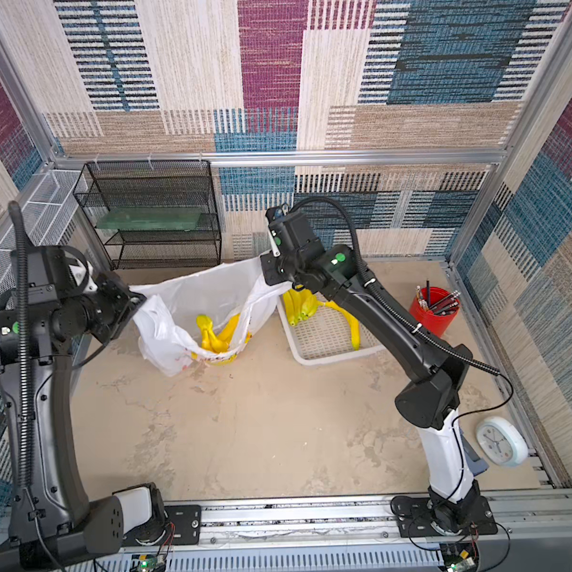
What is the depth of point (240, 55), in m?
0.780
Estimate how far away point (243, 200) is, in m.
1.095
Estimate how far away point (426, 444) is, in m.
0.612
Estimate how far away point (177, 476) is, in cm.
81.5
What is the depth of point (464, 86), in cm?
84.4
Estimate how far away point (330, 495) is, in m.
0.793
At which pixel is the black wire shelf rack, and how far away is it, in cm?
(168, 209), 110.1 cm
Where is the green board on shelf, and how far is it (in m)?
(115, 218), 1.005 m
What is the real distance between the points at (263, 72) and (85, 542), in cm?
88.7
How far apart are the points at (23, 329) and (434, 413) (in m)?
0.585
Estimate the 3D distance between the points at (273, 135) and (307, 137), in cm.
8.8
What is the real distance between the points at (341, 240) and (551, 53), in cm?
66.1
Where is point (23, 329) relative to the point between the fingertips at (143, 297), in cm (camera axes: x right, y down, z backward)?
-3.9, 3.5, 26.4
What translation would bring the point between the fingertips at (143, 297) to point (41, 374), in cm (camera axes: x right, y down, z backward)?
-1.5, 8.2, 27.2
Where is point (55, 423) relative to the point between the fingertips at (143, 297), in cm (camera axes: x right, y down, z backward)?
-0.3, 13.5, 26.7
